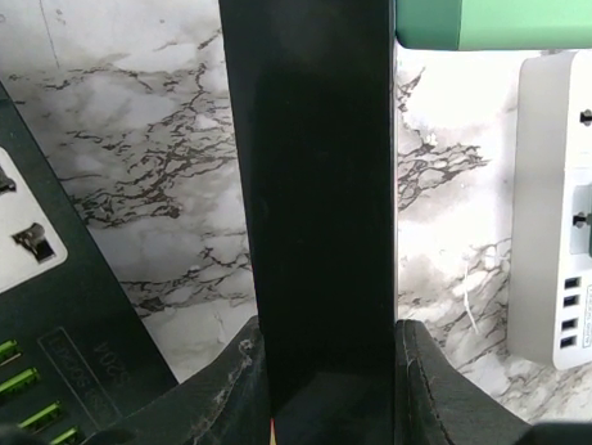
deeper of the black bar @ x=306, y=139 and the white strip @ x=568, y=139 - The white strip
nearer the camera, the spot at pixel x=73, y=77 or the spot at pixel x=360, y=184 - The spot at pixel x=360, y=184
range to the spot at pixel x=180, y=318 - 207 mm
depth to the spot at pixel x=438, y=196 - 257 mm
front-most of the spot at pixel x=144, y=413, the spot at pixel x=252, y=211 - The spot at pixel x=144, y=413
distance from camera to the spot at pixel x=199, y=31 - 201 mm
